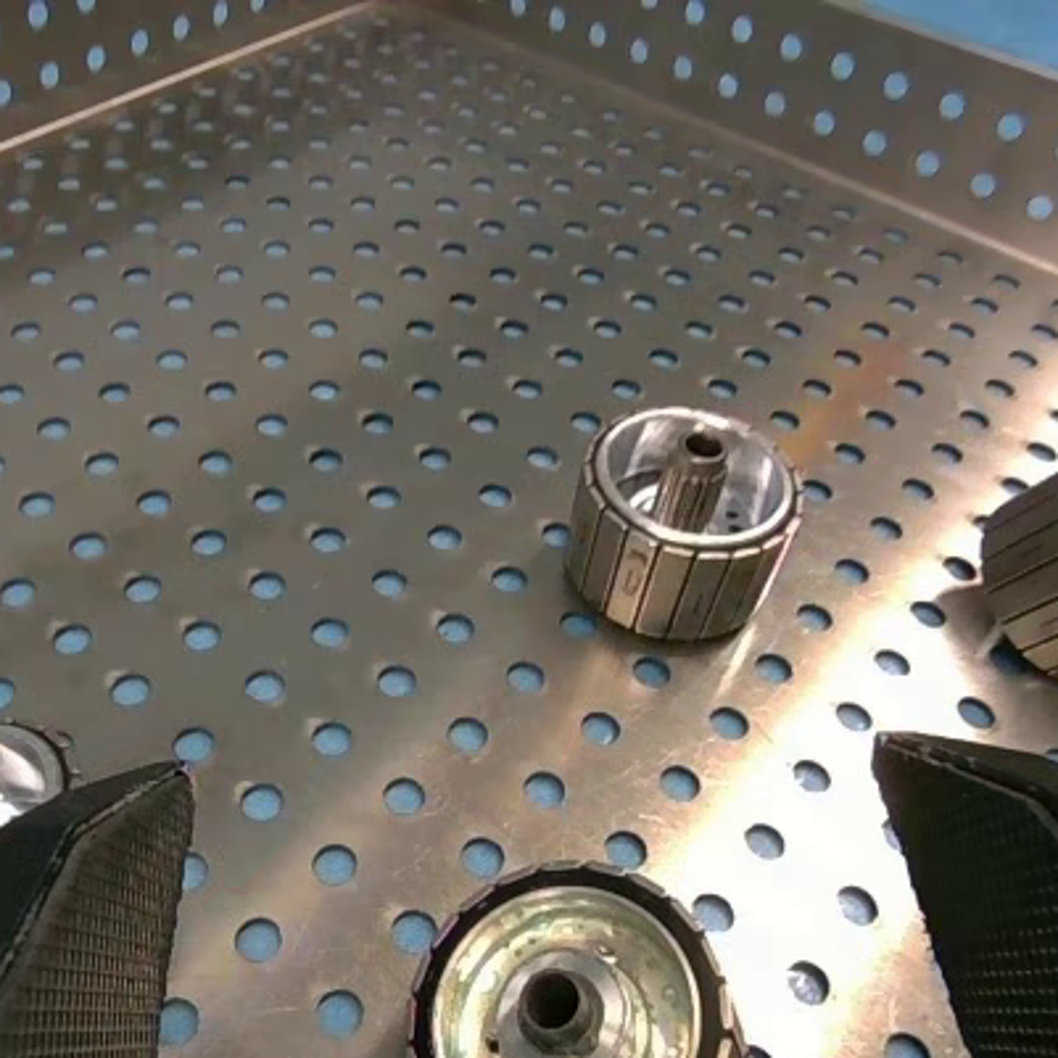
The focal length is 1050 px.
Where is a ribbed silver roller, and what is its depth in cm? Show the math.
Pixel: (684, 521)
Edges: (643, 634), (716, 416)
Apparent size = √((716 - 643)² + (634 - 416)²) = 230 px
Physical size ≈ 4.5 cm
Depth = focal length · physical size / apparent size = 1050 · 4.5 / 230 = 20.5 cm
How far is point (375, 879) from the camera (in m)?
0.17
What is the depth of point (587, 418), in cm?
24.5
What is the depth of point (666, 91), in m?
0.33
